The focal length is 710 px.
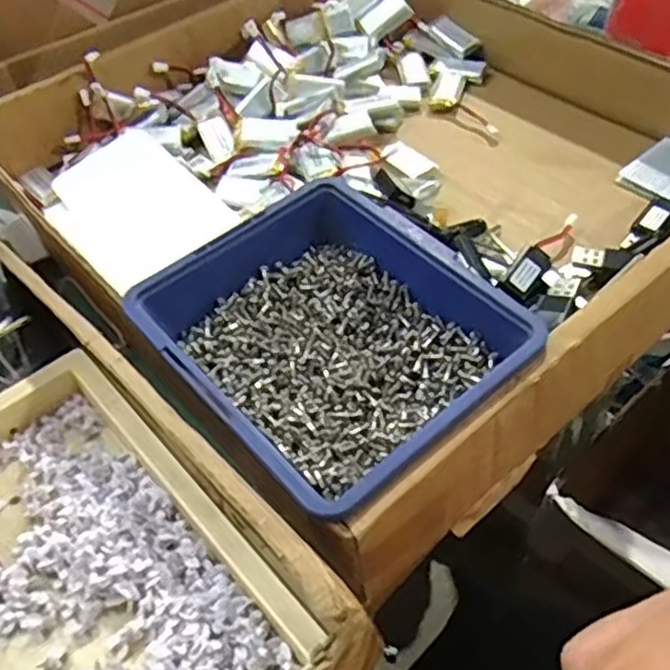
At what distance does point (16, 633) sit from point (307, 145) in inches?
12.12

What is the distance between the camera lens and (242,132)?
45.7 cm

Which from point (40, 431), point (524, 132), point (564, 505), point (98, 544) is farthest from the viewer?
point (564, 505)

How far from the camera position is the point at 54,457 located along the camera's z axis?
1.035 ft

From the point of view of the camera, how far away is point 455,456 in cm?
25.9

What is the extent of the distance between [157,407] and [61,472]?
6.8 cm

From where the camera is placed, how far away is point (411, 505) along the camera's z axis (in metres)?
0.25

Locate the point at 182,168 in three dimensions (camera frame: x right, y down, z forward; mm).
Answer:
(-94, -103, 438)

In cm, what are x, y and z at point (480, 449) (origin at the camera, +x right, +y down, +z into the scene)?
(5.6, 4.4, 27.0)

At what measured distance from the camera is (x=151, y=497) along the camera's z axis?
11.47 inches

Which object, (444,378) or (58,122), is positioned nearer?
(444,378)

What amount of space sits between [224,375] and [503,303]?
0.12 metres

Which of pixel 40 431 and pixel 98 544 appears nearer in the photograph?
pixel 98 544

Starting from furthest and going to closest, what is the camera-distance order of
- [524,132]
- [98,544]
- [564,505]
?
[564,505] → [524,132] → [98,544]

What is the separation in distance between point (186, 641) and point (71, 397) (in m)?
0.14

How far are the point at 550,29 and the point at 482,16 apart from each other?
2.26 inches

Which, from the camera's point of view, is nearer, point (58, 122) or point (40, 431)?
point (40, 431)

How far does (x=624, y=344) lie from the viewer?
1.043ft

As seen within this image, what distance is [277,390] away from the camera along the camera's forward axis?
30.3 cm

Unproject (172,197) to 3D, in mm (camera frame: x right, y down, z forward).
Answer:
(-98, -83, 427)

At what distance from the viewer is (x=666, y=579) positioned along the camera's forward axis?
0.65 metres

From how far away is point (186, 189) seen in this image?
430mm

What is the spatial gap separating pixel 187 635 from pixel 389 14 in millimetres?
444
